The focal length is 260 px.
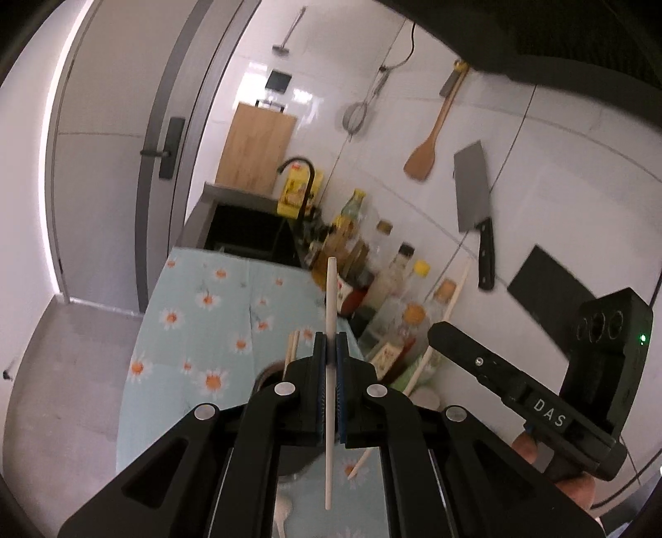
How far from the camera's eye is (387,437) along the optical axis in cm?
6.0

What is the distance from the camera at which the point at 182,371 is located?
34.9 cm

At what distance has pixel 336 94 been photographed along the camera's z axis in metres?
0.876

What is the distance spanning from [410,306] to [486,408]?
22.8cm

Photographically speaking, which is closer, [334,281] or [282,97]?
[334,281]

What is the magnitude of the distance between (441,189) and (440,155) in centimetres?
9.3

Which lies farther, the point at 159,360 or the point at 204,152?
the point at 204,152

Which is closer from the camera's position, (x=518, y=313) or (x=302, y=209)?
(x=518, y=313)

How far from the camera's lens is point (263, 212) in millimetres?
1037

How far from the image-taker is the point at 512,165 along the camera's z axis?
0.342 metres

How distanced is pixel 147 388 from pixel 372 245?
53.6 cm

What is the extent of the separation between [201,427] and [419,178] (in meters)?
0.631

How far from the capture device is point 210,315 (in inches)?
18.84

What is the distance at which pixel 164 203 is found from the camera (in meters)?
0.961

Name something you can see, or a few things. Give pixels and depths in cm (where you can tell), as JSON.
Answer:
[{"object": "table", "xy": [195, 327], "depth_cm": 43.5}, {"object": "pale chopstick", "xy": [330, 306]}, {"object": "dark cup", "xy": [271, 373], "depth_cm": 25.2}]

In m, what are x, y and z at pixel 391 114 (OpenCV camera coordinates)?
(0.199, -0.547, 0.721)

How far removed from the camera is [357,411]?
0.074 meters

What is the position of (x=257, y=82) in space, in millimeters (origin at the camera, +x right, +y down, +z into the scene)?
(-296, -772, 765)
